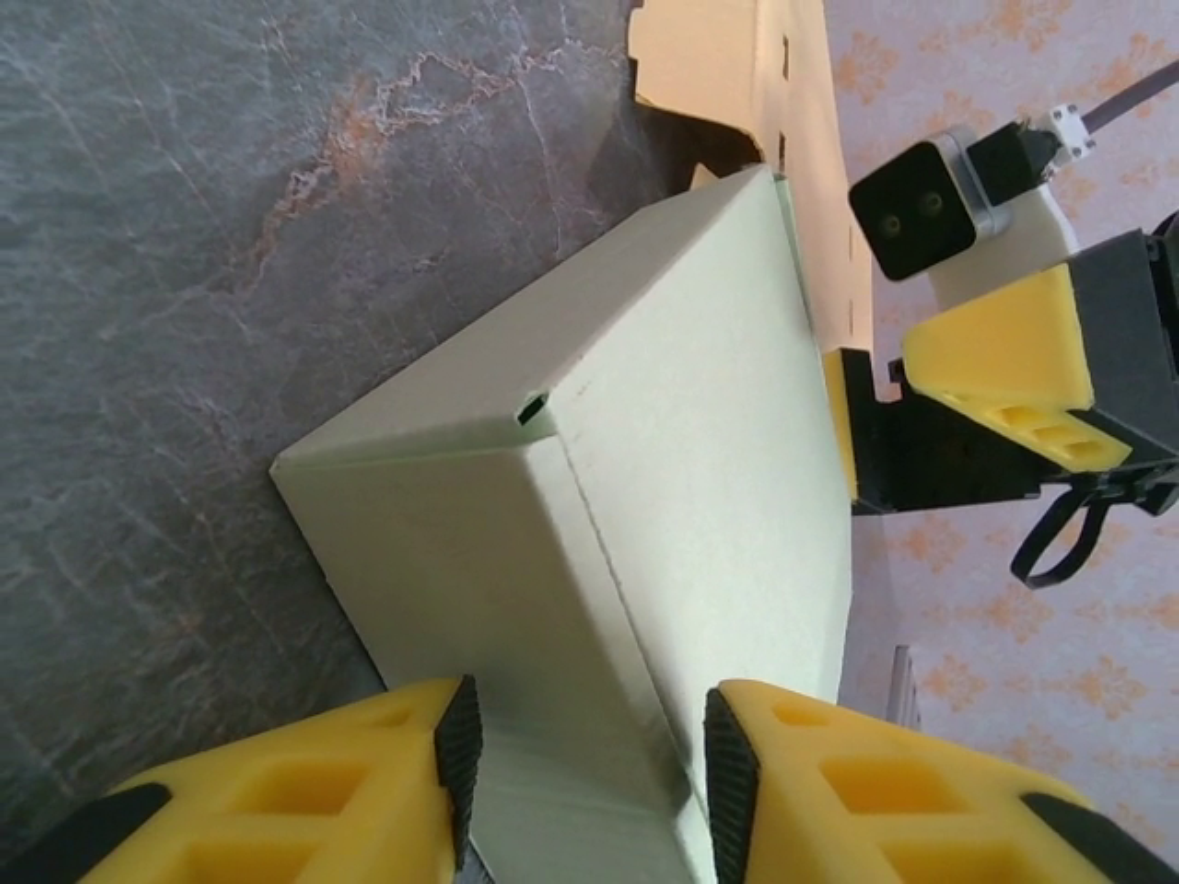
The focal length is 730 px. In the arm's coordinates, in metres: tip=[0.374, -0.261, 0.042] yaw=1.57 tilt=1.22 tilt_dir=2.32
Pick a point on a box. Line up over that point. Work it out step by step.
Box: at (583, 511)
Where the gripper would land: (589, 711)
Error right in the image ≈ -0.016 m
Error up in the image ≈ 0.024 m
Image right, in the arm's axes = (cos(yaw), sin(yaw)) = (cos(1.57), sin(1.57)) = (0.001, 1.000)
Image up, in the arm's axes = (-sin(yaw), cos(yaw)) = (-1.000, 0.001)
Move = error right · image right + error up · image up = -0.016 · (0.001, 1.000) + 0.024 · (-1.000, 0.001) = (-0.024, -0.016) m
New position = tip + move = (0.374, -0.261) + (-0.024, -0.016) = (0.350, -0.277) m
Distance to move = √((-0.024)² + (-0.016)²) = 0.029 m
Lined up before moving (within 0.02 m)? 0.029 ≥ 0.02, so no
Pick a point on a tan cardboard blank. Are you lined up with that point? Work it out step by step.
Tan cardboard blank: at (743, 65)
Where the gripper would land: (589, 711)
Error right in the image ≈ 0.105 m
Error up in the image ≈ 0.180 m
Image right, in the arm's axes = (cos(yaw), sin(yaw)) = (cos(1.57), sin(1.57)) = (0.001, 1.000)
Image up, in the arm's axes = (-sin(yaw), cos(yaw)) = (-1.000, 0.001)
Move = error right · image right + error up · image up = 0.105 · (0.001, 1.000) + 0.180 · (-1.000, 0.001) = (-0.180, 0.105) m
New position = tip + move = (0.374, -0.261) + (-0.180, 0.105) = (0.194, -0.156) m
Distance to move = √((-0.180)² + 0.105²) = 0.208 m
Lined up (within 0.02 m)? 0.208 ≥ 0.02, so no
